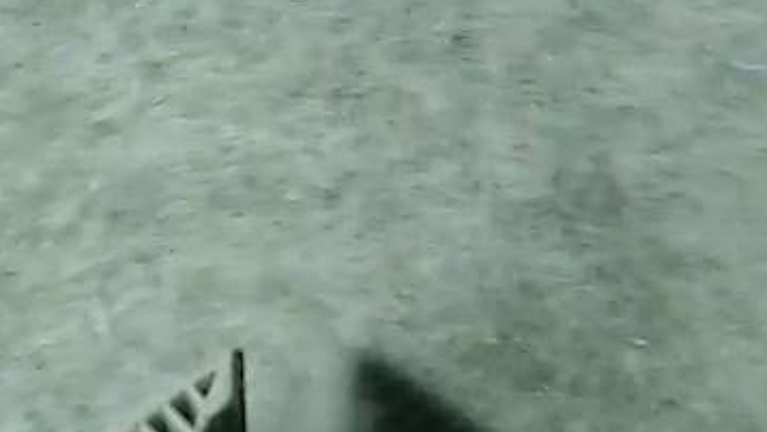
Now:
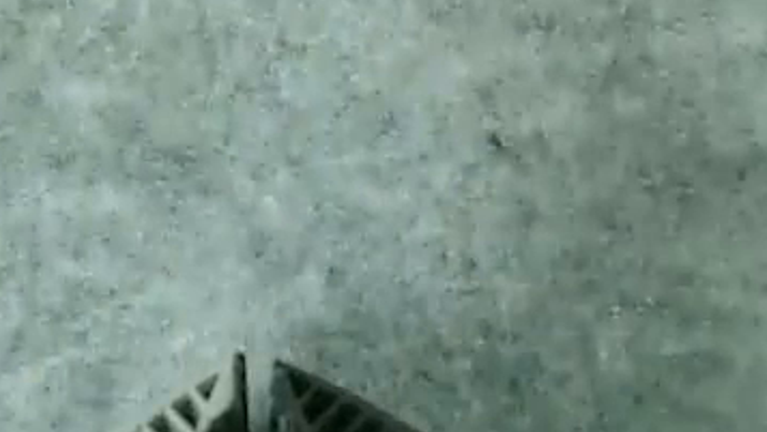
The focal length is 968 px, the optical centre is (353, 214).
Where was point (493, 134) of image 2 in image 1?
out of view
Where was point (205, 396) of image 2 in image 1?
on the gripper
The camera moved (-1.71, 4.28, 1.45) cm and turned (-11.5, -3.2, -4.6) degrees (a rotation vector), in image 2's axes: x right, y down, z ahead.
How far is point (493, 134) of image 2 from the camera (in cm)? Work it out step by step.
In image 1: out of view, so can't triangulate
Estimated depth ≈ 16.4 cm
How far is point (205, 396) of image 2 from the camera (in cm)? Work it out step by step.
In image 1: it moves with the camera, so can't triangulate
Estimated depth ≈ 11.9 cm
